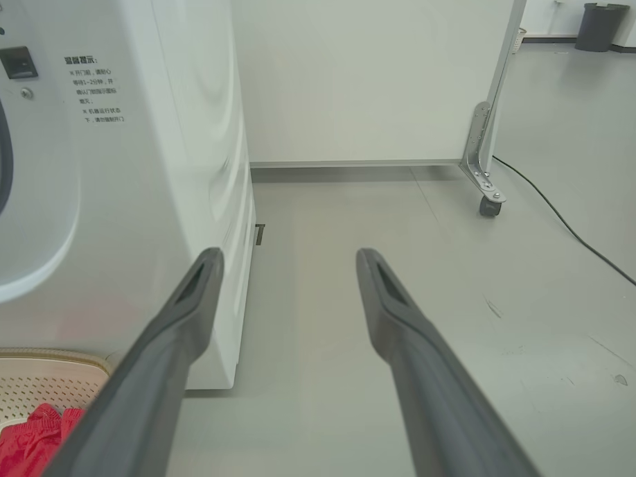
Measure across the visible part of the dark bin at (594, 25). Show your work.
Real span ≈ 27.2 cm
Edges: (581, 22), (617, 31)
Span in the image = √((617 - 581)² + (31 - 22)²) = 37 px
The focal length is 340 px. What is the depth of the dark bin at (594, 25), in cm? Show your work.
Depth = focal length · real span / span in the image = 340 · 27.2 / 37 = 249.9 cm
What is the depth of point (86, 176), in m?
0.273
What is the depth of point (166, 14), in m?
0.274
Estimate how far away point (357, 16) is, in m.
0.716
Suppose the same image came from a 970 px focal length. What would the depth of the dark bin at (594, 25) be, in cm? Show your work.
Depth = focal length · real span / span in the image = 970 · 27.2 / 37 = 713.1 cm
